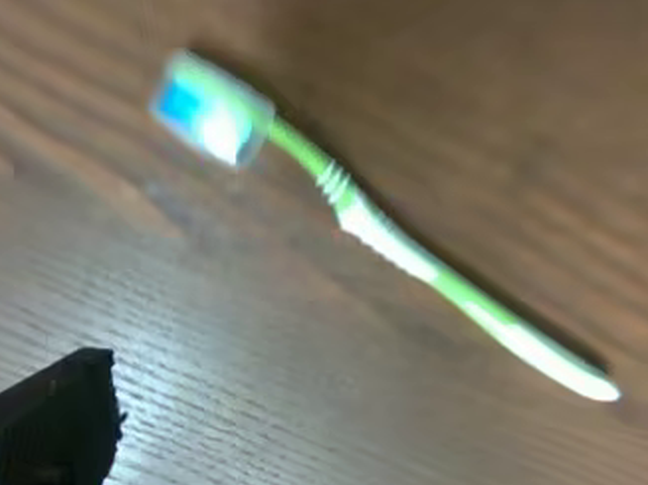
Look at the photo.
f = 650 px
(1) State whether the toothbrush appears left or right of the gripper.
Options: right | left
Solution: left
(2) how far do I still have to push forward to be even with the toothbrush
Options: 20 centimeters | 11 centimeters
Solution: 11 centimeters
